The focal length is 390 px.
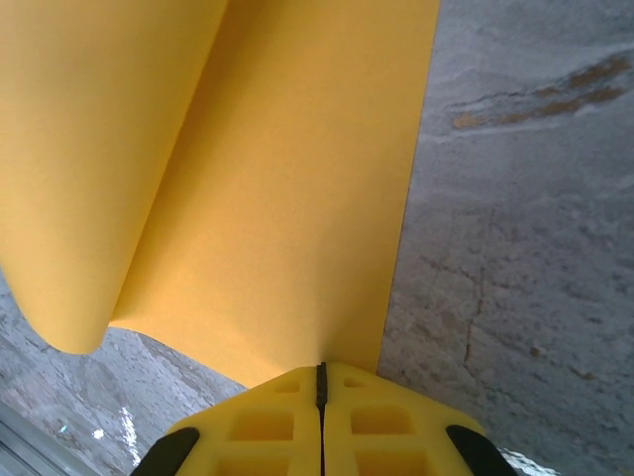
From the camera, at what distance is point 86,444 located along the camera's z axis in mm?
195

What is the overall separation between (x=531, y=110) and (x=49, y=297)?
0.388 ft

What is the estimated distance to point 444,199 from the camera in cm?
6.7

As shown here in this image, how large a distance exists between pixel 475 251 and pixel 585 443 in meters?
0.041

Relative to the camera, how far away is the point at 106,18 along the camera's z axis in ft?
0.200

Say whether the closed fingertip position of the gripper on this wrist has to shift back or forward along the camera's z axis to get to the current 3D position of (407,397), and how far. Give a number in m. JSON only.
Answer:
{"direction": "back", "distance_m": 0.020}

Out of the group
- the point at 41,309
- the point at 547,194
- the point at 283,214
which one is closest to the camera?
the point at 547,194

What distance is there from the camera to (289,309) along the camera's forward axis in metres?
0.093

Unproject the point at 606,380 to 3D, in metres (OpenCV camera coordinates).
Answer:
(0.048, 0.024, 0.064)

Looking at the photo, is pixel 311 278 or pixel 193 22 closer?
pixel 193 22

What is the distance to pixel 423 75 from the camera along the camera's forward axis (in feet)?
0.202

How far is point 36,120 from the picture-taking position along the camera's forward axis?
71mm

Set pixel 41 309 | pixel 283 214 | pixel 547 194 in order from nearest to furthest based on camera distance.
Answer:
pixel 547 194 < pixel 283 214 < pixel 41 309

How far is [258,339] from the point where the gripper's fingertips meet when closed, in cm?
2.1

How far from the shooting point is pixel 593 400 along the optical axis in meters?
0.066

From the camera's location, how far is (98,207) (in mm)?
85

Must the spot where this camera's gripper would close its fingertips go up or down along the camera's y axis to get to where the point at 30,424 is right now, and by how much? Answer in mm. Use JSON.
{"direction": "down", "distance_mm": 76}

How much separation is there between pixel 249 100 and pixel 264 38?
12mm

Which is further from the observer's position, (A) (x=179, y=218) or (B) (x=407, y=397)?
(A) (x=179, y=218)

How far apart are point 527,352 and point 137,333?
0.119 metres

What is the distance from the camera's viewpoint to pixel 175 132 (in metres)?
0.082

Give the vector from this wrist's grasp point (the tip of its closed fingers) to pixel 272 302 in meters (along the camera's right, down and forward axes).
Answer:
(-0.012, -0.020, 0.001)

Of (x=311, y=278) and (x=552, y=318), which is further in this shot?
(x=311, y=278)

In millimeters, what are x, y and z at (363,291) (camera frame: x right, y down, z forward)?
(9, 11, 81)

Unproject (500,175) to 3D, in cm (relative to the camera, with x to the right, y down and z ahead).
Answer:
(2.9, -1.0, 6.1)

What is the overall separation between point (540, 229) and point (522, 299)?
13 mm

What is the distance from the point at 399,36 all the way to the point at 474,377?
0.064 metres
